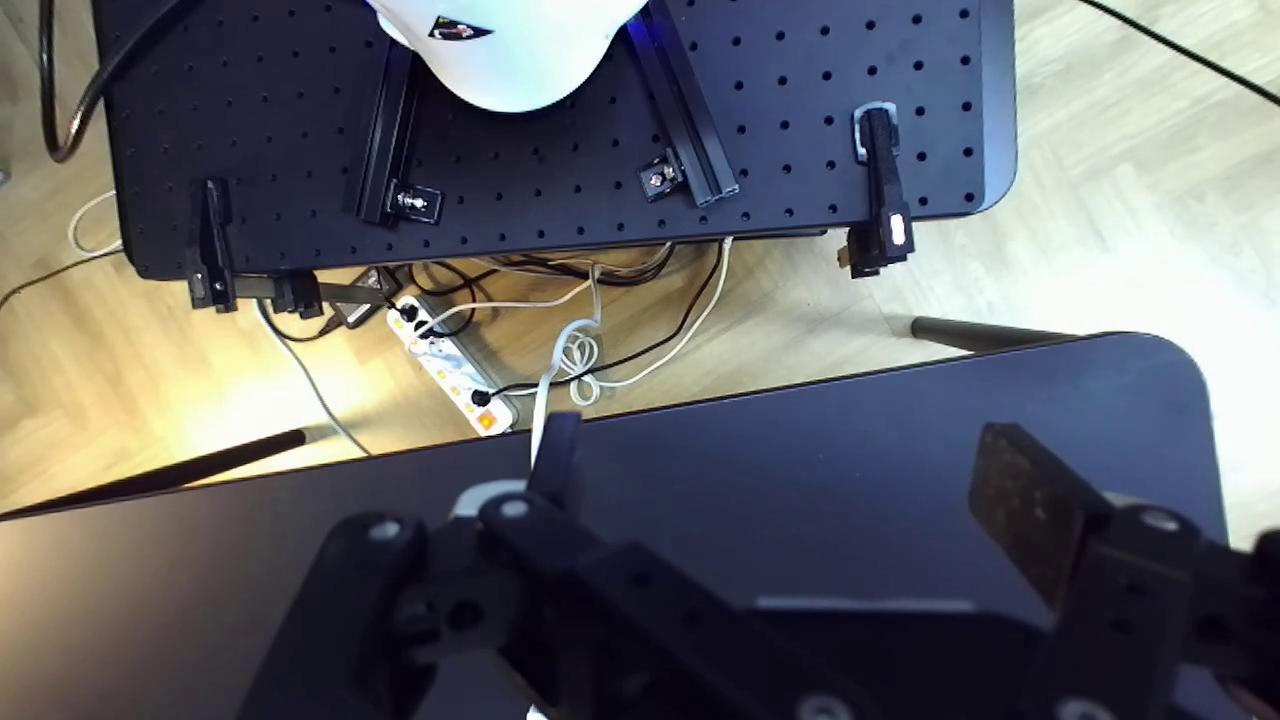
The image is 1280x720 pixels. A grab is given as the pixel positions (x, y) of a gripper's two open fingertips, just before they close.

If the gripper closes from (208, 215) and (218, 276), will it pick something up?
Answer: No

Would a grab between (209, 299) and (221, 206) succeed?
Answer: No

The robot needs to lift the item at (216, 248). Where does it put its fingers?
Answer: [[173, 251], [257, 256]]

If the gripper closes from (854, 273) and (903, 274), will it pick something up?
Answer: No

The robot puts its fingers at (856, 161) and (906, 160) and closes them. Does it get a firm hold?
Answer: Yes

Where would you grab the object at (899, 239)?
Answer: [[852, 191], [913, 180]]

